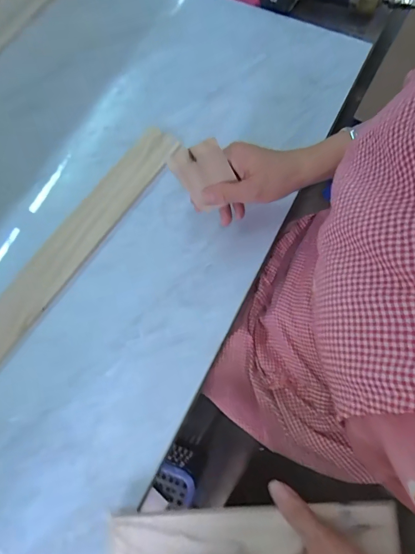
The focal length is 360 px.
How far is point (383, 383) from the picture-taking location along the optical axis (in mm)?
187

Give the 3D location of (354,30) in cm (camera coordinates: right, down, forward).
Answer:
(24.5, -41.4, 55.2)

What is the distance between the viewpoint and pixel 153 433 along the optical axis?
0.410 m

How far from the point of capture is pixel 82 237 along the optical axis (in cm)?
48.2

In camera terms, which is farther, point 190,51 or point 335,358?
point 190,51

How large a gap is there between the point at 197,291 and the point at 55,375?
186mm

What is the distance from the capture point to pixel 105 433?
41.5 cm

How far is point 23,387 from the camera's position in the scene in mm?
437

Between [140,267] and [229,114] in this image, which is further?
[229,114]

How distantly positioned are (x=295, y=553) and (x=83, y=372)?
0.281 meters

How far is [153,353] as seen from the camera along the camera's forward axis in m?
0.432

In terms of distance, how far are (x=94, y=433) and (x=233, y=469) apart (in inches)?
26.87

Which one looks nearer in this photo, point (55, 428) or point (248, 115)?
point (55, 428)

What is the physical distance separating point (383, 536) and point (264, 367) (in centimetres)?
19.0

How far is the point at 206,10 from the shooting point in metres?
0.568

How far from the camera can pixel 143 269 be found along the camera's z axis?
0.465m

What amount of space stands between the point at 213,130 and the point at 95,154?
0.174 m

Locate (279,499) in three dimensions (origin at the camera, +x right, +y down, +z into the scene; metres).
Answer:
(0.070, 0.210, 0.363)

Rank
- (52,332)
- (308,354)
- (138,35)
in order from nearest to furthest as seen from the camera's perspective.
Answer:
1. (308,354)
2. (52,332)
3. (138,35)

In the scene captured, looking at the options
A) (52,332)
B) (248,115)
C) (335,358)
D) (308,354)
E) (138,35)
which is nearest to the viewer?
(335,358)

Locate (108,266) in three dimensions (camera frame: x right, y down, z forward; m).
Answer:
(-0.124, -0.016, 0.467)

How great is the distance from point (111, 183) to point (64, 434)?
30.5 cm

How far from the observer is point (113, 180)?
49.6cm
